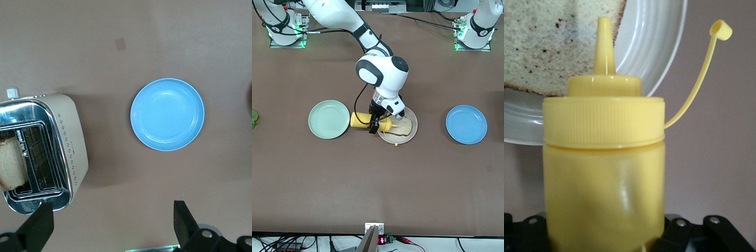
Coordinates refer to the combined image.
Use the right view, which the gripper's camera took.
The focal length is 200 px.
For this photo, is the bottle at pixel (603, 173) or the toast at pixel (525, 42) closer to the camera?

The bottle, I think.

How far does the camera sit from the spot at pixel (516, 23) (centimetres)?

12.9 cm from the camera.

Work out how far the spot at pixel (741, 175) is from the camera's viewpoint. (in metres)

Roughly 0.344 m from the viewpoint.

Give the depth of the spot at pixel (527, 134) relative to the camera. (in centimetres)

I'd say 15.9 cm.

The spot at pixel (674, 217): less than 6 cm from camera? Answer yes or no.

no

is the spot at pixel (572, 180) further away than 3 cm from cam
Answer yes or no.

yes

